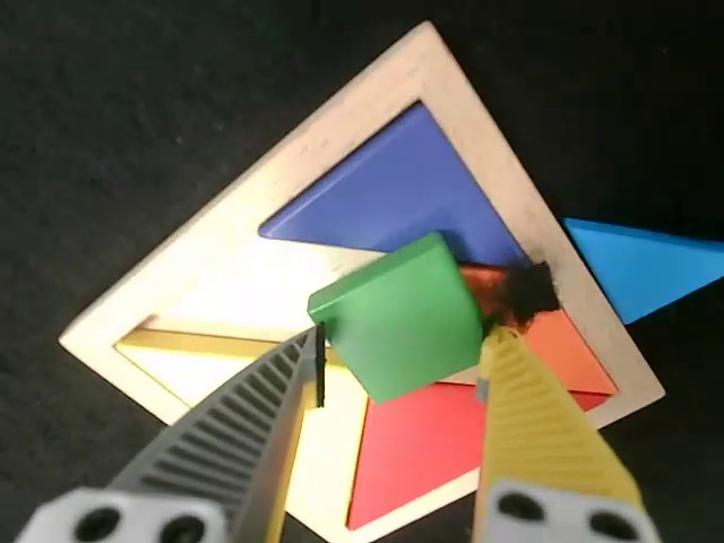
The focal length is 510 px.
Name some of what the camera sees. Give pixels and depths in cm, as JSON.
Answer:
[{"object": "green square", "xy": [397, 315], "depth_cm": 11.9}, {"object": "square wooden tray", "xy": [216, 250], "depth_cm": 12.1}, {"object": "red triangle", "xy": [412, 457], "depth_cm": 15.4}, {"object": "light blue triangle", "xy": [645, 266], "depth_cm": 12.3}, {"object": "dark blue triangle", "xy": [397, 192], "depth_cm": 11.4}]

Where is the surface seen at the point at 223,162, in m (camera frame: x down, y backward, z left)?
(-0.024, -0.120, 0.030)

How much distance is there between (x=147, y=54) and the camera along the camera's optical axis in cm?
10.9

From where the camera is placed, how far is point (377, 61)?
0.105m

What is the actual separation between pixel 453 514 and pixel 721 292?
107 mm

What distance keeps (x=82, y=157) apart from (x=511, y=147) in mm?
99

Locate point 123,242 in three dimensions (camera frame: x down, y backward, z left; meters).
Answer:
(-0.006, -0.130, 0.057)

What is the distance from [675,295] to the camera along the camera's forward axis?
0.418 ft

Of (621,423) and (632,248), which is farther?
(621,423)

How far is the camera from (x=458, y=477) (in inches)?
6.25

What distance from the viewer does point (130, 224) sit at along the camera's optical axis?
128 mm

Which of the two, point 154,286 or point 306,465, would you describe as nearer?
point 154,286

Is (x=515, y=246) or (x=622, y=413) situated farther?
(x=622, y=413)

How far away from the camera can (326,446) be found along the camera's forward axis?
0.500ft

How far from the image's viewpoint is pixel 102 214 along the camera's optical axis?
0.414ft

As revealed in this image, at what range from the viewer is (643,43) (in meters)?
0.106

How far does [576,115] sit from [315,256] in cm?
6.6

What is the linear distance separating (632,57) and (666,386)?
9.5cm
